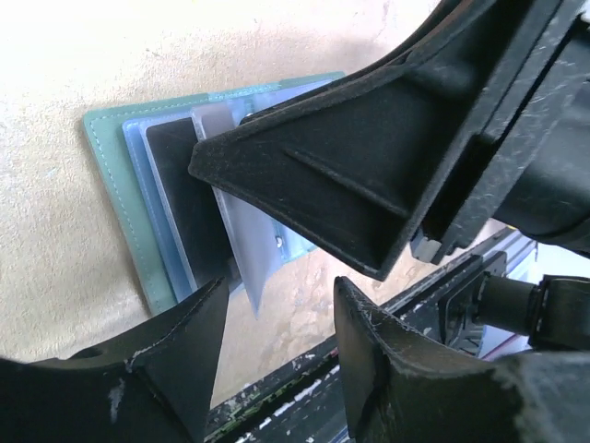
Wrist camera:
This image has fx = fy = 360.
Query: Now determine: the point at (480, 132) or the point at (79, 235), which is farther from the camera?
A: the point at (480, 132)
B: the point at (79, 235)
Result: B
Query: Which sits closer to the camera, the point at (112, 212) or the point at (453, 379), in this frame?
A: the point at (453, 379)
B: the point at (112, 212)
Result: A
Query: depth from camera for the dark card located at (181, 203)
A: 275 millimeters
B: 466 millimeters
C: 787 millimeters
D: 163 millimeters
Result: D
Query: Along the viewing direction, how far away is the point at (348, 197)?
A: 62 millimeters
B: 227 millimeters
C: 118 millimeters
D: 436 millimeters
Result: C
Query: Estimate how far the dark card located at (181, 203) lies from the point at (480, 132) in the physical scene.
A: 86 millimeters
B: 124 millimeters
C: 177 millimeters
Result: B
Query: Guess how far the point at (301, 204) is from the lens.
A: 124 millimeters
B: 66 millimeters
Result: A
